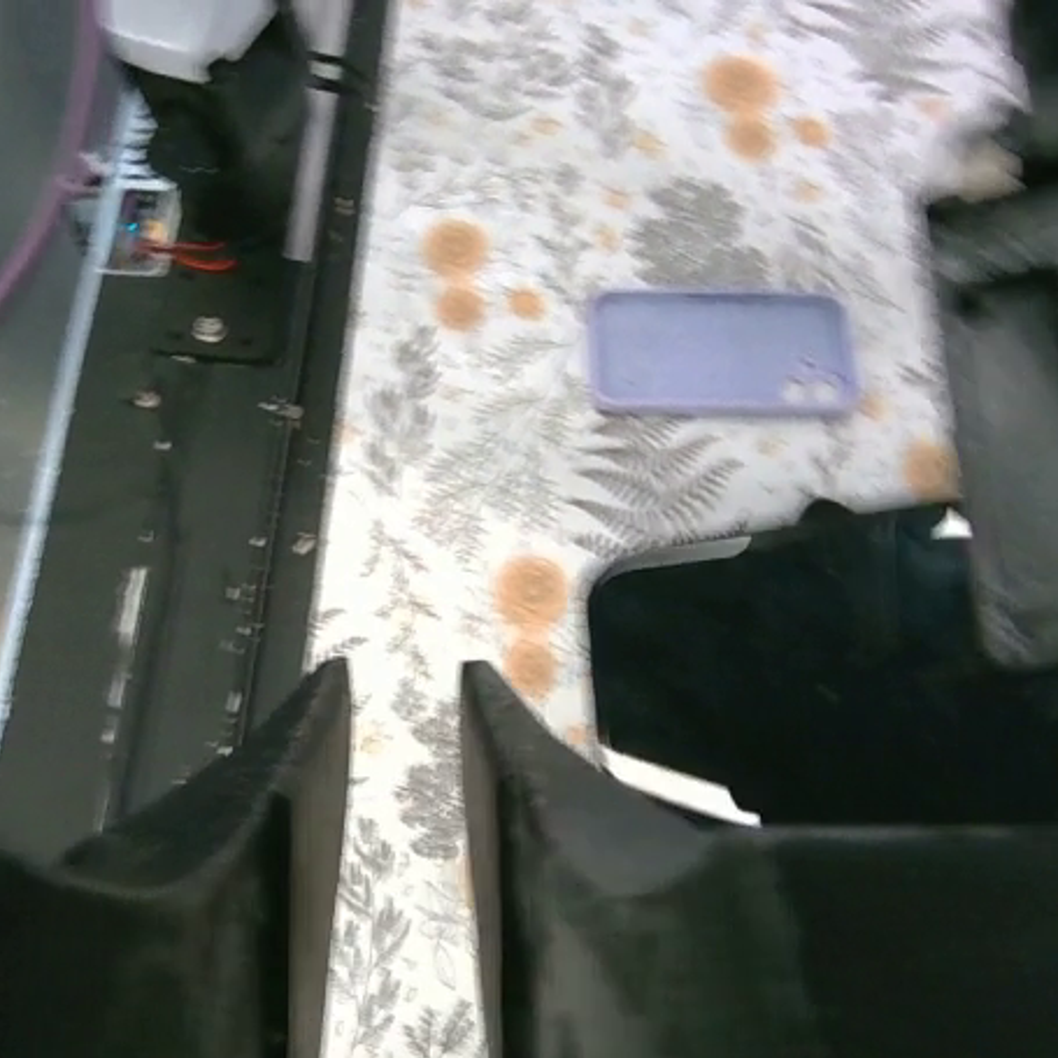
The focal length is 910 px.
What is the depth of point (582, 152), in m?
0.56
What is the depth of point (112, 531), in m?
0.50
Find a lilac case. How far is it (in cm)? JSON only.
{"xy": [670, 349], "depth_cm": 52.1}
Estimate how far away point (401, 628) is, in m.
0.48
